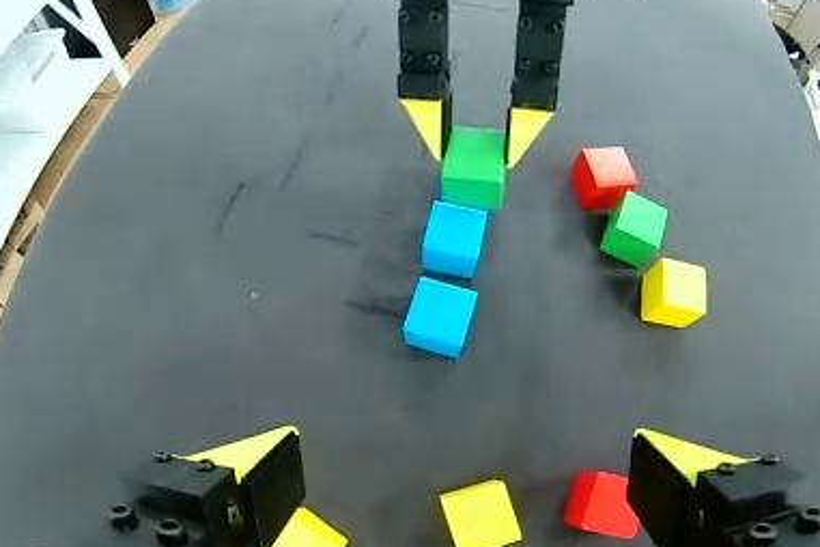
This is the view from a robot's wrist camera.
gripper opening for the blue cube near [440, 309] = 1 inch.
